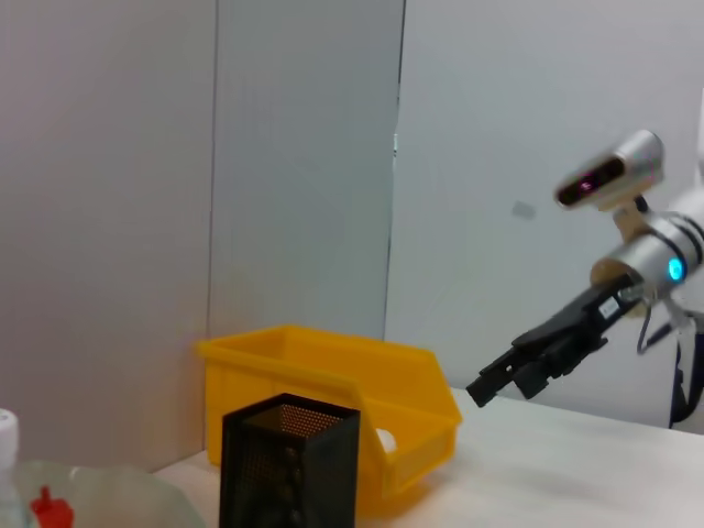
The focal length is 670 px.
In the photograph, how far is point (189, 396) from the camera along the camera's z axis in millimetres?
660

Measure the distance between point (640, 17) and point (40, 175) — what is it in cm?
73.4

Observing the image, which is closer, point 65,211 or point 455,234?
point 65,211

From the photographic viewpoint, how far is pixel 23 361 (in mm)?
501

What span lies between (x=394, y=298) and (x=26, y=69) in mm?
647

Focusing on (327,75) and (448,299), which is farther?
(448,299)

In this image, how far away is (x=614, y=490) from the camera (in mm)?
644

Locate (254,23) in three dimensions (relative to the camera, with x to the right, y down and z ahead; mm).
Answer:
(-91, -248, 686)

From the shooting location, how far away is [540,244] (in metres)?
0.92

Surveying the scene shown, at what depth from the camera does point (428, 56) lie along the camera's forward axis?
0.97m

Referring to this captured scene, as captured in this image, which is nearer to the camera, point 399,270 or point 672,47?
point 672,47

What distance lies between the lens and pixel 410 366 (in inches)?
25.73

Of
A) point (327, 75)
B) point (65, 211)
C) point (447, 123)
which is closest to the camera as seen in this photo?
point (65, 211)

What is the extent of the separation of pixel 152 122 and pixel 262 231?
19.1 centimetres

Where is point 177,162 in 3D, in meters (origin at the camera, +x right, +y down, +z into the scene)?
(-0.151, -0.095, 0.611)

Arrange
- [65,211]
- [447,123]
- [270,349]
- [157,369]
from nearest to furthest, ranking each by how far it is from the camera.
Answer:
[65,211] → [157,369] → [270,349] → [447,123]

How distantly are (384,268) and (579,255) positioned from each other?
10.84 inches

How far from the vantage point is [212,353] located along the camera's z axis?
24.47 inches

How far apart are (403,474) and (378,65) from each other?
0.59 meters

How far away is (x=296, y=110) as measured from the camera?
76.7 centimetres

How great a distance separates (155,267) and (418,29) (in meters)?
0.58

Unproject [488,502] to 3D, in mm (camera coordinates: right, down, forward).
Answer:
(129, 211, 605)

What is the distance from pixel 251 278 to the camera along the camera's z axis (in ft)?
2.38
